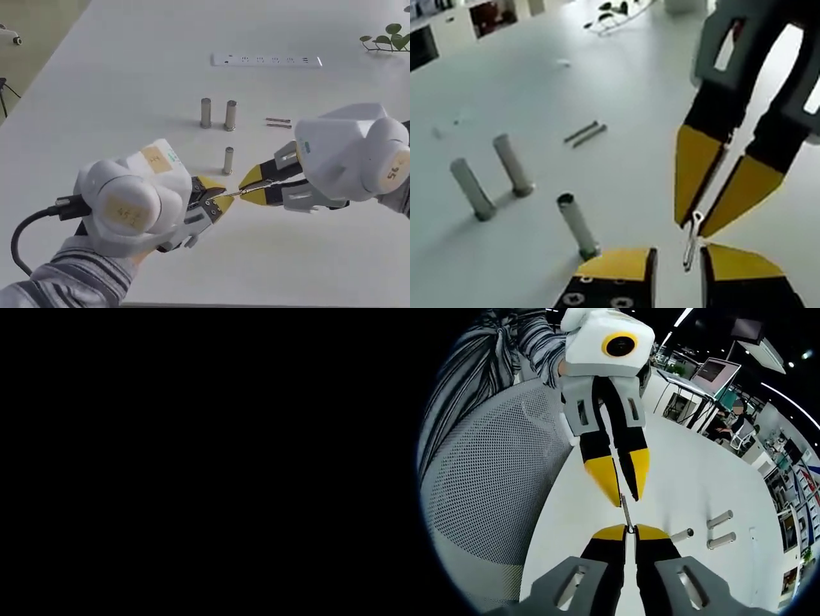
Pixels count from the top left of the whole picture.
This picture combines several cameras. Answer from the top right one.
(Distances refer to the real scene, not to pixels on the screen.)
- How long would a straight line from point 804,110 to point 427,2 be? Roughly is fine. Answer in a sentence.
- Point 804,110 and point 427,2 are 203 in apart.
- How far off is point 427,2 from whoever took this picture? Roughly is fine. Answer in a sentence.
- The distance between the camera and point 427,2 comes out to 148 in.
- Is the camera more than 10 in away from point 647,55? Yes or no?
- yes
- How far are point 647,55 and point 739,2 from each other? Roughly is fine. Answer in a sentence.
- The estimated distance from point 739,2 to point 647,55 is 19 in.
